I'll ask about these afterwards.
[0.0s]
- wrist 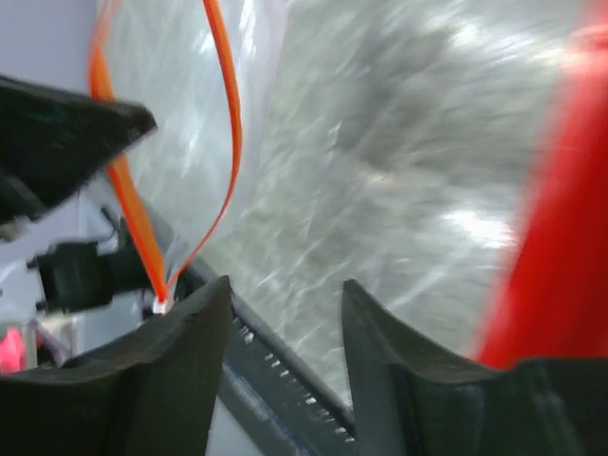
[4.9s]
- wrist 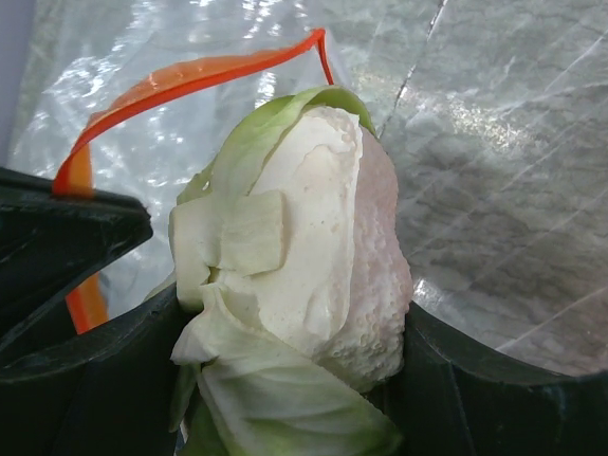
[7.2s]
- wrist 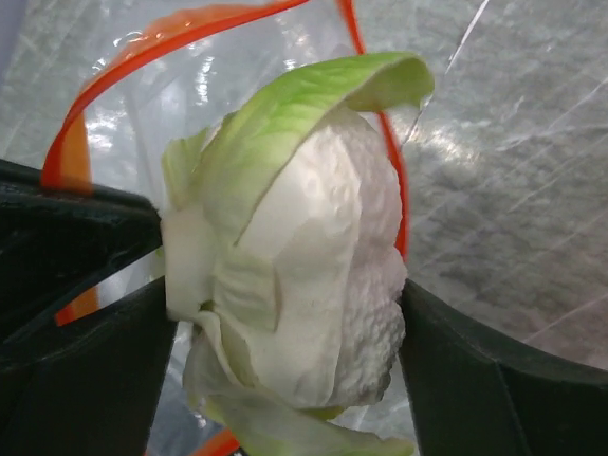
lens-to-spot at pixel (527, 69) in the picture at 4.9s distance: 23 cm
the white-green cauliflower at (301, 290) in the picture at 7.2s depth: 10 cm
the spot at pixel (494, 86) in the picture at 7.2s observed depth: 28 cm
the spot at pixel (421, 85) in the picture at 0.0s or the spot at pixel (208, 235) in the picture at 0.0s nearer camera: The spot at pixel (421, 85) in the picture at 0.0s
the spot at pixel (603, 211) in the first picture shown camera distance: 17 cm
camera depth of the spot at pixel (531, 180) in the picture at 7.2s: 27 cm
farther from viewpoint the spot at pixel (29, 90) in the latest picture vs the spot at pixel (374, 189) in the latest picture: The spot at pixel (29, 90) in the latest picture
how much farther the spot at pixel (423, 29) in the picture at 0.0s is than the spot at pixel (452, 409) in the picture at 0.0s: 22 cm
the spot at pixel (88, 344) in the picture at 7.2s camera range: 9 cm
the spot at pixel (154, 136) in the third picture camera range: 41 cm
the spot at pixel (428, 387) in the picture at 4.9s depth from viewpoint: 8 cm
